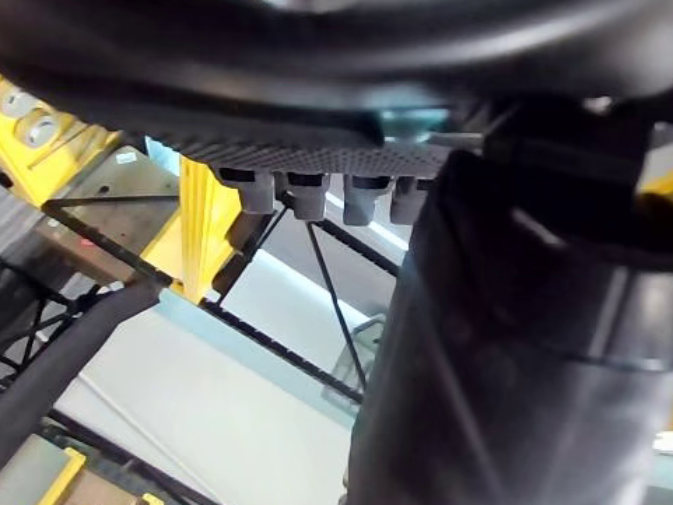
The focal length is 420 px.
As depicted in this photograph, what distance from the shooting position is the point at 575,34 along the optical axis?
1.73 inches

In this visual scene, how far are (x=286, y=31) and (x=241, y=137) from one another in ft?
0.06

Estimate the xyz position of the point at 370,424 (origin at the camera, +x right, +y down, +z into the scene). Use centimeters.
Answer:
(0.6, 2.9, 7.2)

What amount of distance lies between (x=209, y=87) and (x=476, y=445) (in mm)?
57

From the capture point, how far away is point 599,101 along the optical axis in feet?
0.17

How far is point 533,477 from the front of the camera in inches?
2.10

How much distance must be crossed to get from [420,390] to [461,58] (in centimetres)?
4.4

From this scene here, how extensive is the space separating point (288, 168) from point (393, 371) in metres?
0.05

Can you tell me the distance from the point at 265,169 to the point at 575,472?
84 millimetres

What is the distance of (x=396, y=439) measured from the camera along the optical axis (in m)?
0.06

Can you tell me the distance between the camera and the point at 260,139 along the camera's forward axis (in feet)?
0.21

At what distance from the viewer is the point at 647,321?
0.04m

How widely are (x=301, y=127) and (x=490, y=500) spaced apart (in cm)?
5.7

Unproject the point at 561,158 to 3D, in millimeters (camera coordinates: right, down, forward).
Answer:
(28, -11, 51)

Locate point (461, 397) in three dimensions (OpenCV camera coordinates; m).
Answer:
(0.017, 0.019, 0.055)

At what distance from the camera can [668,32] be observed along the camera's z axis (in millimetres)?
44

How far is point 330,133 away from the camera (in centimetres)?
6.0

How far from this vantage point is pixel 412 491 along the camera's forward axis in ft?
0.21
